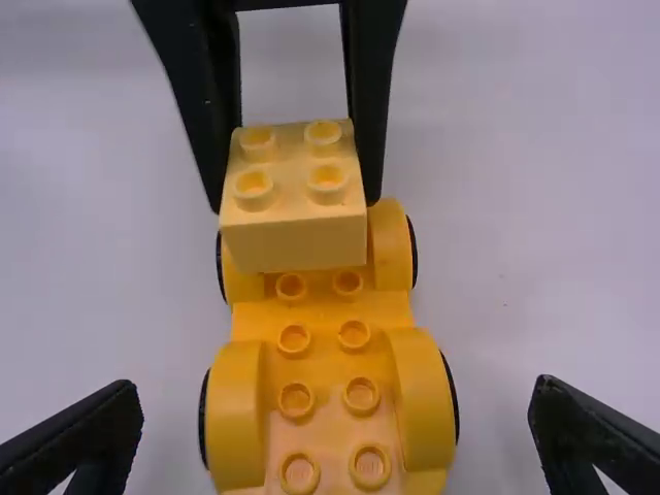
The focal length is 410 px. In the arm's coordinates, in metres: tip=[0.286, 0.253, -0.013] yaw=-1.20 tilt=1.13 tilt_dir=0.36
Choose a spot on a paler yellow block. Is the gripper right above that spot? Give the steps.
Paler yellow block: pixel (294, 205)
Spot straight below the gripper: (334, 405)
Error right in the picture ≈ -0.010 m
Error up in the picture ≈ 0.033 m
Picture right, in the arm's axes = (cos(yaw), sin(yaw)) = (cos(-1.20), sin(-1.20)) = (0.362, -0.932)
Picture up, in the arm's axes = (-sin(yaw), cos(yaw)) = (0.932, 0.362)
Move = error right × picture right + error up × picture up = -0.010 × (0.362, -0.932) + 0.033 × (0.932, 0.362) = (0.027, 0.021) m
New position = tip + move = (0.286, 0.253) + (0.027, 0.021) = (0.313, 0.274) m
Length of the move = √(0.027² + 0.021²) = 0.034 m
Lined up (within 0.02 m)? 0.034 ≥ 0.02, so no
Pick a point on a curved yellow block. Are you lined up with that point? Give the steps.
Curved yellow block: pixel (423, 394)
Spot straight below the gripper: (334, 405)
Error right in the picture ≈ 0.019 m
Error up in the picture ≈ -0.001 m
Picture right, in the arm's axes = (cos(yaw), sin(yaw)) = (cos(-1.20), sin(-1.20)) = (0.362, -0.932)
Picture up, in the arm's axes = (-sin(yaw), cos(yaw)) = (0.932, 0.362)
Move = error right × picture right + error up × picture up = 0.019 × (0.362, -0.932) + (-0.001) × (0.932, 0.362) = (0.006, -0.018) m
New position = tip + move = (0.286, 0.253) + (0.006, -0.018) = (0.292, 0.235) m
Length of the move = √(0.006² + (-0.018)²) = 0.019 m
Lined up (within 0.02 m)? 0.019 < 0.02, so yes
